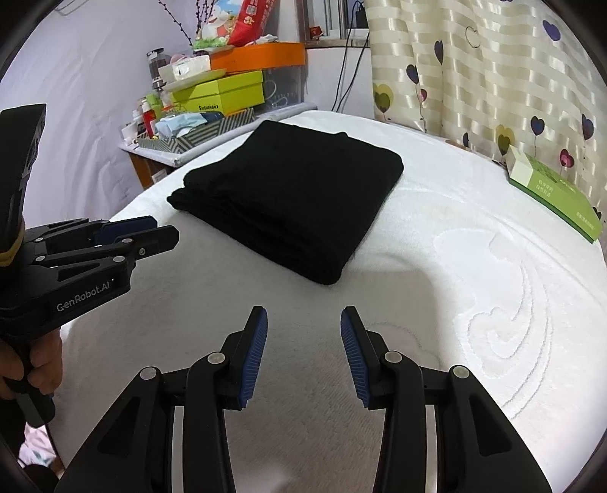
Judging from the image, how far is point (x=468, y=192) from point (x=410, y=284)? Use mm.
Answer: Approximately 189 mm
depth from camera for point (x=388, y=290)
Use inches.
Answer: Approximately 6.2 in
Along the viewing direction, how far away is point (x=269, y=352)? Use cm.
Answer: Approximately 13.3 cm
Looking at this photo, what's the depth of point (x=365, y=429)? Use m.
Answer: Approximately 0.097 m
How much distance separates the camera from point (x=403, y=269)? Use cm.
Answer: Approximately 16.9 cm
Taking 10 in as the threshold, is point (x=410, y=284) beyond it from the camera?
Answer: No
